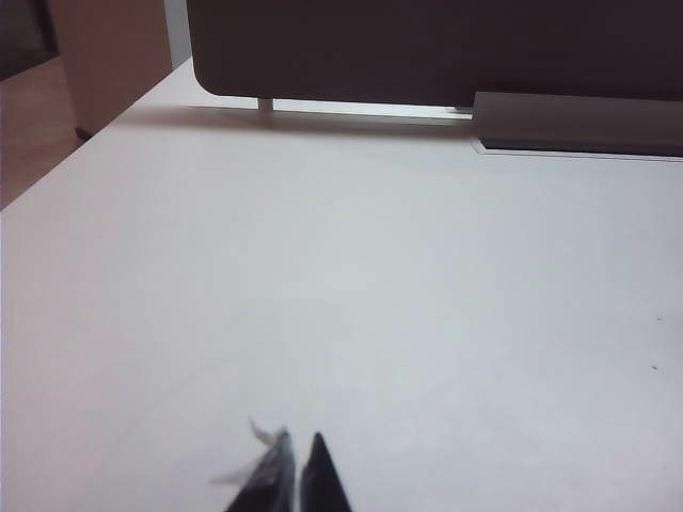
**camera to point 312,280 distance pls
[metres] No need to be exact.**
Depth: 0.39 m.

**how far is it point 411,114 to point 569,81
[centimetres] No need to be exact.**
roughly 24 cm

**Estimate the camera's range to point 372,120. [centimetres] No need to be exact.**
The depth is 77 cm.

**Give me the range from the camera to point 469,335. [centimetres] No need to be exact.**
That's 34 cm.

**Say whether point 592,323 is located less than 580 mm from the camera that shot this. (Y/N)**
Y

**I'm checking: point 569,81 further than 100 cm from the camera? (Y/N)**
N

